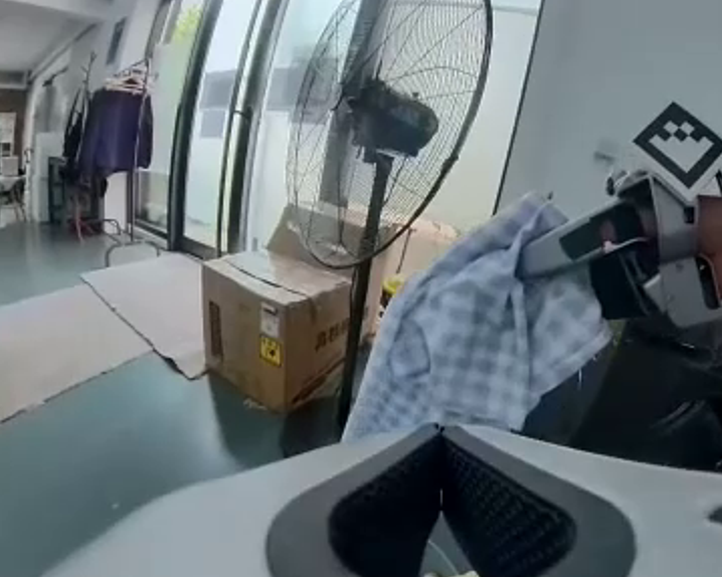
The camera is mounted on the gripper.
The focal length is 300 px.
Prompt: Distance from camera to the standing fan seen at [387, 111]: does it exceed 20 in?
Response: yes

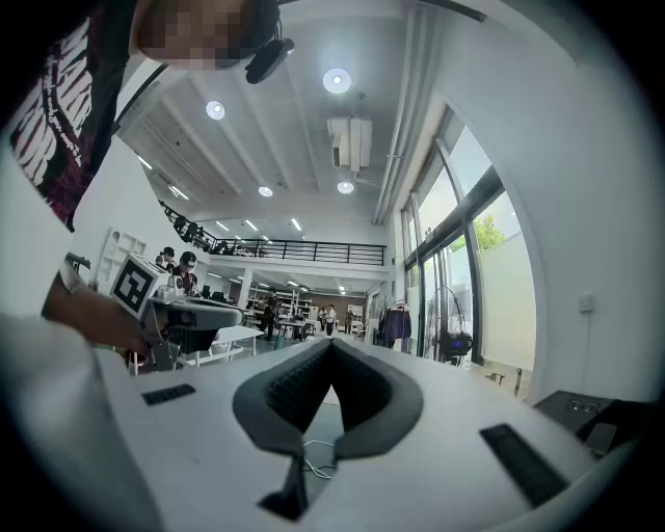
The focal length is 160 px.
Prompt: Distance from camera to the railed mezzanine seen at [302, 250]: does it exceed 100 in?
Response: yes

